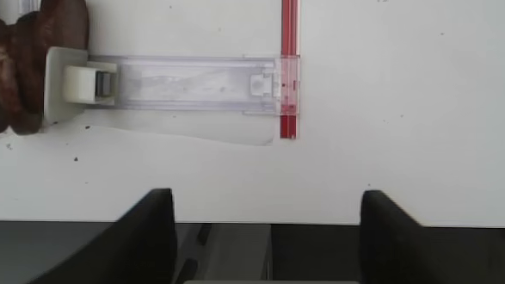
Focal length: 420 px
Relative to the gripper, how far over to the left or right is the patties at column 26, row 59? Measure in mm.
The left-right offset of the patties at column 26, row 59 with respect to the end effector is 123 millimetres to the left.
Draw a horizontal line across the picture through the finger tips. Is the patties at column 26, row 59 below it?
No.
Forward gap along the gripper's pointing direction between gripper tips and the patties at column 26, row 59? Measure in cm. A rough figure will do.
Moving straight along its axis, the tool tip reaches the level of the patties at column 26, row 59 after 11 centimetres.
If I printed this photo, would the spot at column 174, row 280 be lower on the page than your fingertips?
Yes.
